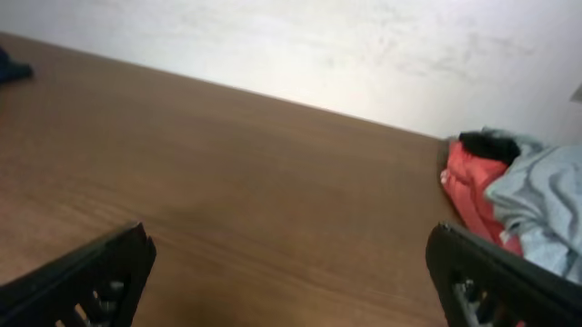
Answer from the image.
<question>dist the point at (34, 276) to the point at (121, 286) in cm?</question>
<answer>My estimate is 2.7cm.</answer>
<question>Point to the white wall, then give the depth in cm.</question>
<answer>(317, 45), 56.2cm</answer>
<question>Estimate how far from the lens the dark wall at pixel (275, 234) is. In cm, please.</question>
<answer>I can't find the dark wall in this picture.</answer>
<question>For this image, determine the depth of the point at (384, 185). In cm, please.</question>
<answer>Close to 42.8cm.</answer>
